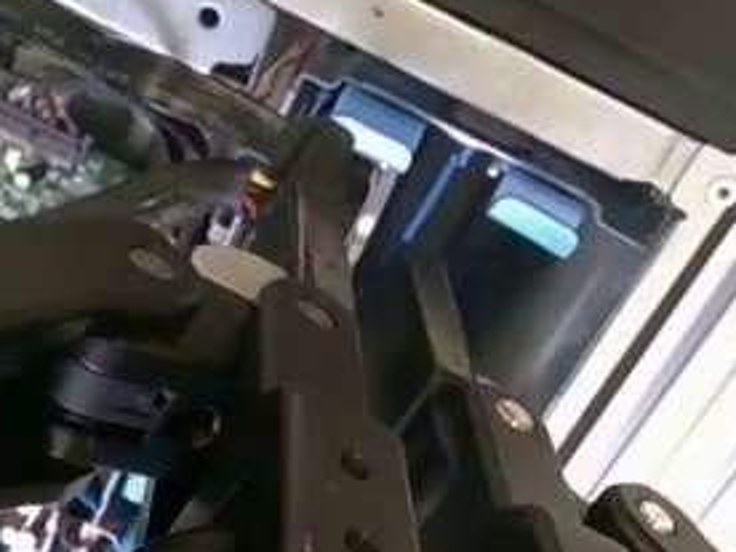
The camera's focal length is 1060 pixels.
The point at (550,22) is how far from the camera, in cm? Use a full sentence. In this image, the depth of the point at (550,22) is roughly 16.4cm.
Could you estimate how far the point at (593,545) is from the camera, in cm? Use a full sentence. The depth of the point at (593,545) is 10.1cm.
I'm wondering how far the point at (593,545) is from the point at (249,177). Measure in cm. Use a full sentence. The straight-line distance between the point at (249,177) and the point at (593,545) is 10.6cm.
